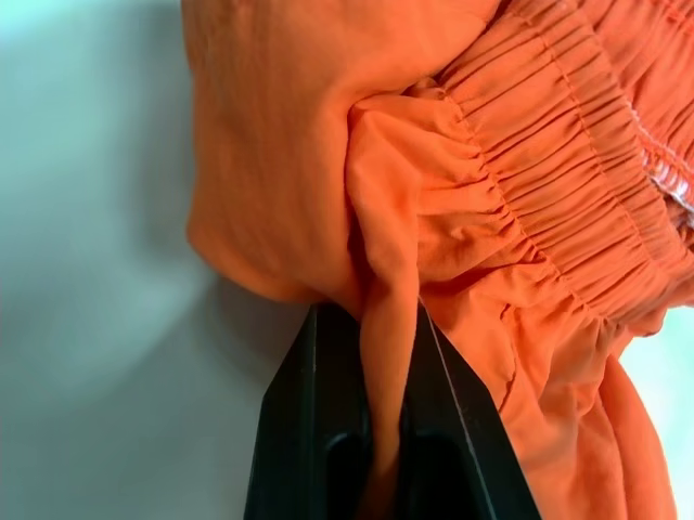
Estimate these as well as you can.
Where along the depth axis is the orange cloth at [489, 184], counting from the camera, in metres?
0.091 metres from the camera.
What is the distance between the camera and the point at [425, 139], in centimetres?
Looks like 7.9 centimetres.
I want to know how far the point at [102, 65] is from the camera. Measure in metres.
The depth is 0.100 metres.
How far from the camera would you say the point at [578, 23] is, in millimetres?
86 millimetres, roughly.
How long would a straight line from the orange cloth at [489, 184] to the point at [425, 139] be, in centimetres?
Looks like 2.1 centimetres.
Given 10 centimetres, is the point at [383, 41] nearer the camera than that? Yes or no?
Yes
